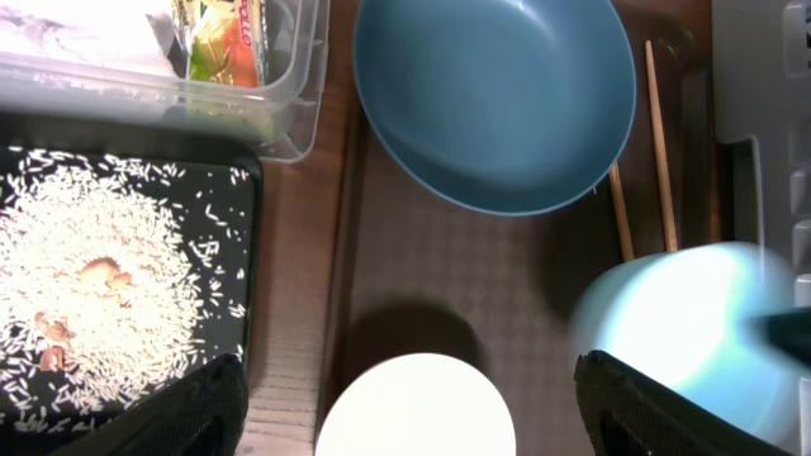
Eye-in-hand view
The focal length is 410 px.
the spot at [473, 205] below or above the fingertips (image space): Above.
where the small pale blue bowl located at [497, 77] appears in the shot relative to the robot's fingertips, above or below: Above.
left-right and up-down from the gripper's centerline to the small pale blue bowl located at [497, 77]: 7 centimetres right / 4 centimetres up.
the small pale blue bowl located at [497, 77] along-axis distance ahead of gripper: 27 centimetres.
